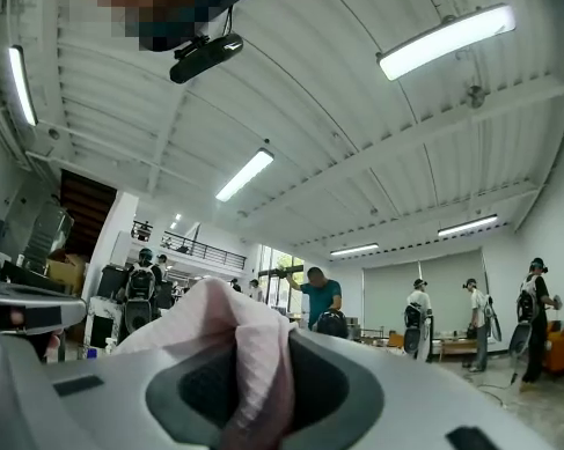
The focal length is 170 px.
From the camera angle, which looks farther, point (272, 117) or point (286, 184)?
point (286, 184)

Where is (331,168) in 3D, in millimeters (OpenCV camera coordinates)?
(647, -742, 2223)

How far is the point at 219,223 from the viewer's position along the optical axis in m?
3.616

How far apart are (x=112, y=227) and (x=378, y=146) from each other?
444.0 cm

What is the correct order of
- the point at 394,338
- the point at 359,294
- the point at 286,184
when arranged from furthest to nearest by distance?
the point at 359,294
the point at 394,338
the point at 286,184

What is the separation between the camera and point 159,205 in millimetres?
2812

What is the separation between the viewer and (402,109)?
1404 millimetres

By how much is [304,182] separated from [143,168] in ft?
8.590

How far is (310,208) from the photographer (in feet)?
10.506

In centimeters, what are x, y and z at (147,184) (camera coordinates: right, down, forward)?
(-240.3, -79.5, 265.0)

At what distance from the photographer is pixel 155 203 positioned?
9.196 feet

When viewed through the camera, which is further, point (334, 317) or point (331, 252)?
point (331, 252)

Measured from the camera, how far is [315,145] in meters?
1.978

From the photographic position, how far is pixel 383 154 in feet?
5.687

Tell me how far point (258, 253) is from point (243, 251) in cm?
56.6

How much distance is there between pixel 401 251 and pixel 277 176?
3853 millimetres

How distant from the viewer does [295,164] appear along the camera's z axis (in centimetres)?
228.8
